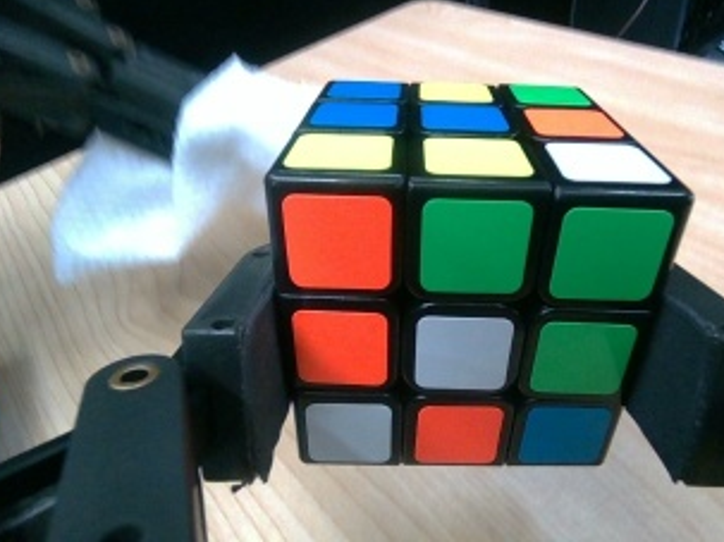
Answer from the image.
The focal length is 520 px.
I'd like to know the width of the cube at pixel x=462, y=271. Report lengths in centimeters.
Around 5.5 centimeters across.
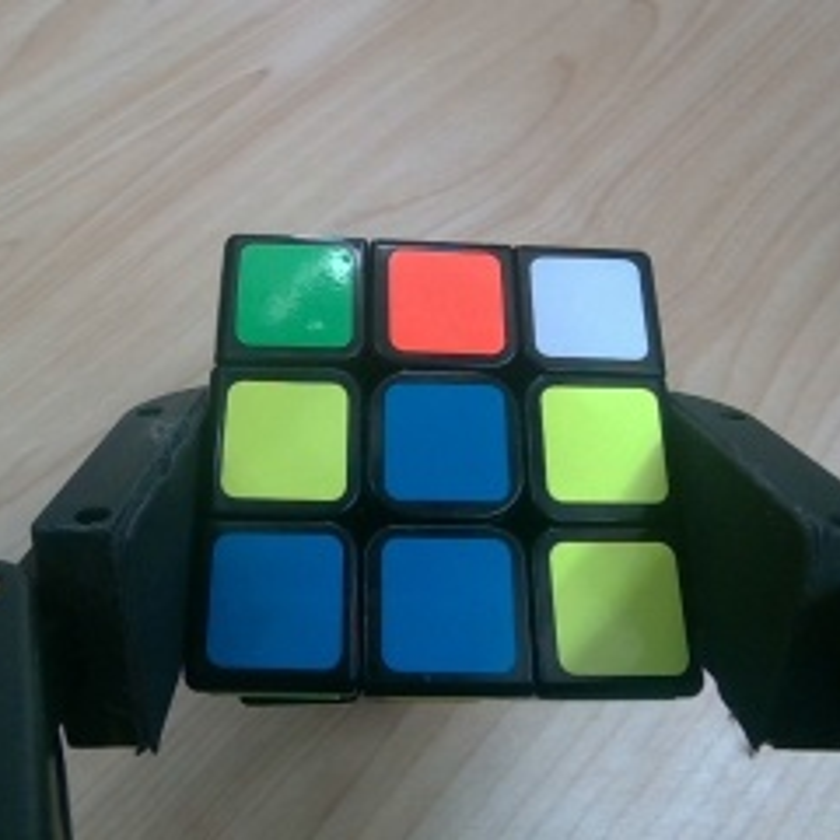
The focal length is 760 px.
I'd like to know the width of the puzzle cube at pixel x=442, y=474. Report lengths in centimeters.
Around 5.1 centimeters across.
